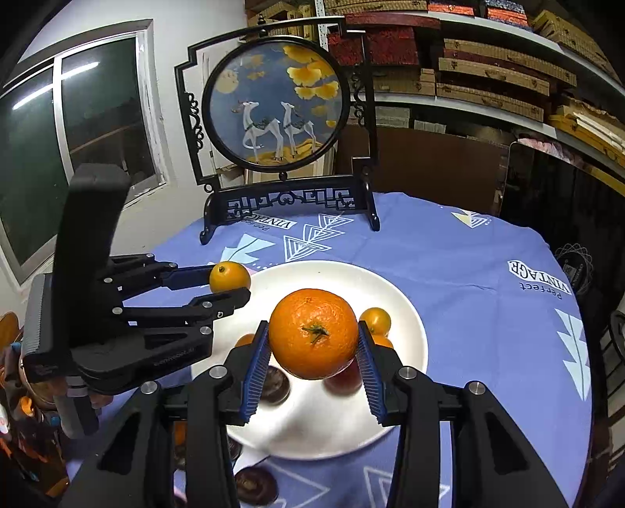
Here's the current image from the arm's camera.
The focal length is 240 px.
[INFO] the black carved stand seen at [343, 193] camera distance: 51.1 cm
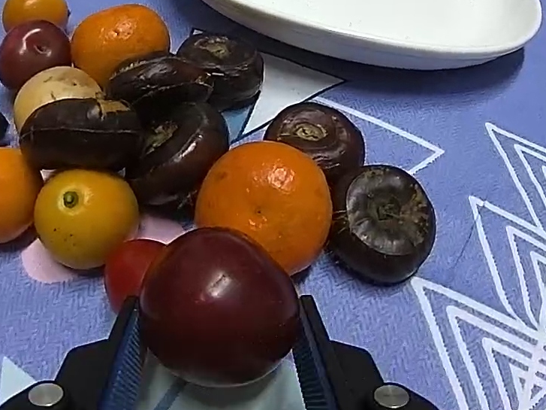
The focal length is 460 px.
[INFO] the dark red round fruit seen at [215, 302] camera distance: 9.6 cm
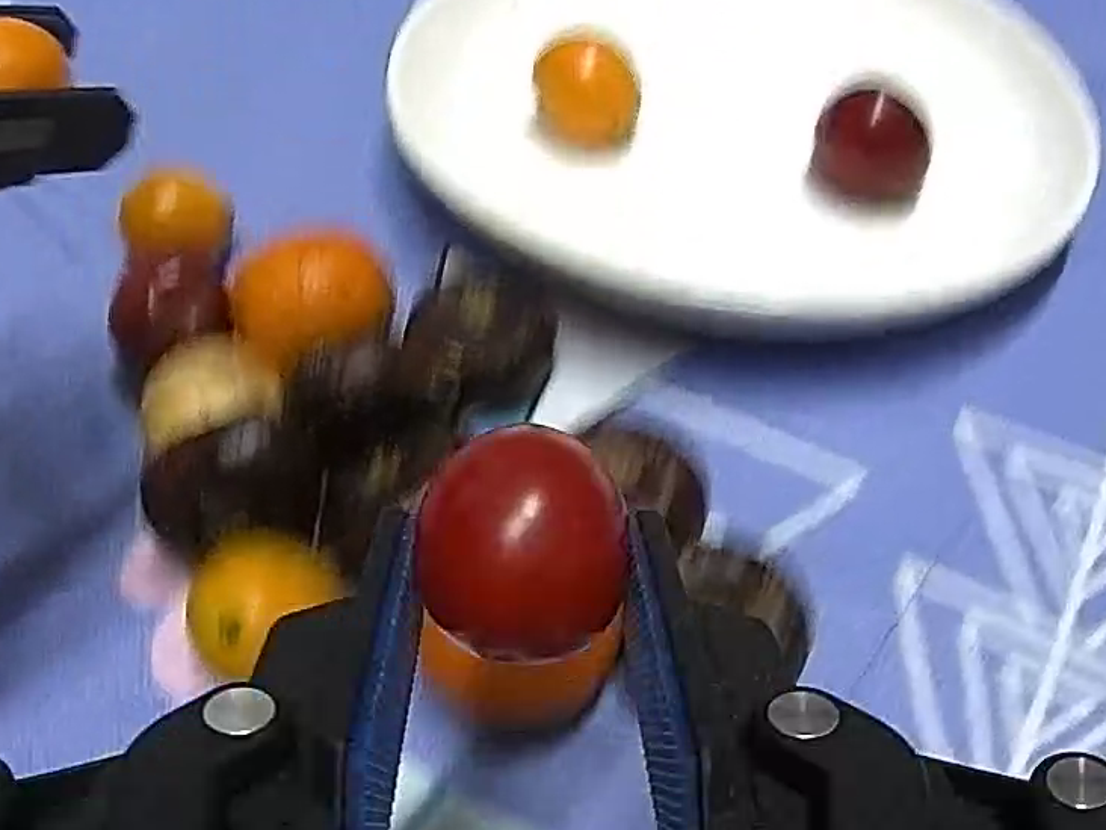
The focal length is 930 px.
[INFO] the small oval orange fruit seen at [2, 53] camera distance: 16.2 cm
